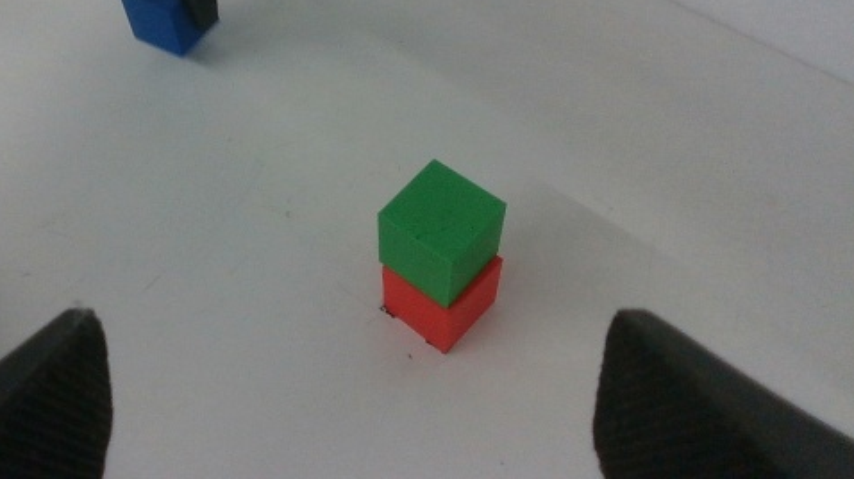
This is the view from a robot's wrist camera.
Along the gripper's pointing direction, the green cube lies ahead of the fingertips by 28 centimeters.
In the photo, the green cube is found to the right of the gripper.
